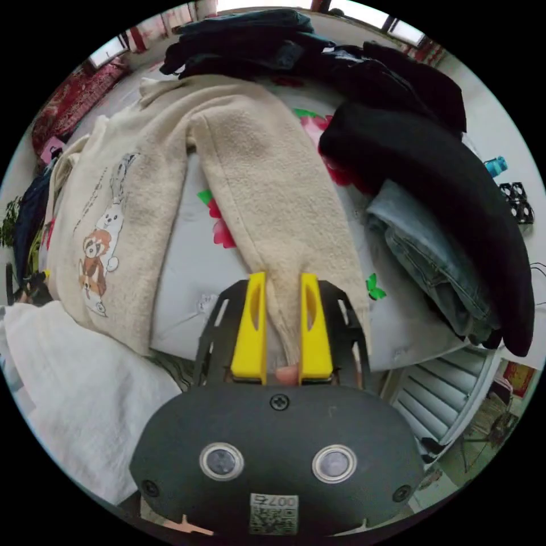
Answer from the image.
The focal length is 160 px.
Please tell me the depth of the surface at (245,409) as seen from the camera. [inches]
Approximately 1.6 in
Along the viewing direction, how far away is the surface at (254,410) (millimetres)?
Approximately 41 mm
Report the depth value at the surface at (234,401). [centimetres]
Approximately 4.4 cm
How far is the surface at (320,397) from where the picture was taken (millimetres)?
Approximately 44 mm
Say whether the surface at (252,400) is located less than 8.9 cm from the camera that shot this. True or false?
True
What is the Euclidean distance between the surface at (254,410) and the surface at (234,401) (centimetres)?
Approximately 0.7 cm
